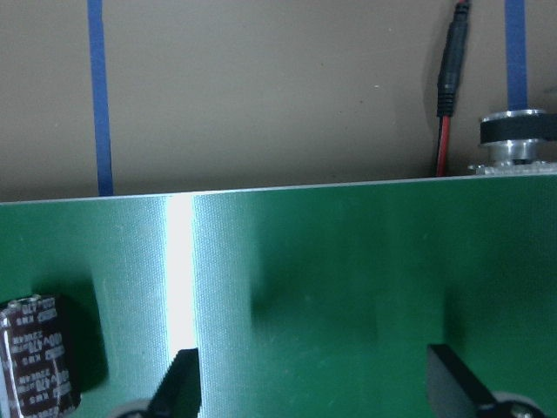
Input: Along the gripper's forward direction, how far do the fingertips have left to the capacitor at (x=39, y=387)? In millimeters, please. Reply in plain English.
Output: Roughly 15mm ahead of the tips.
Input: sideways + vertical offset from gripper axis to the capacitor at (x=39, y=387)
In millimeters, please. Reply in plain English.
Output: The gripper should go 118mm to the left and 21mm down.
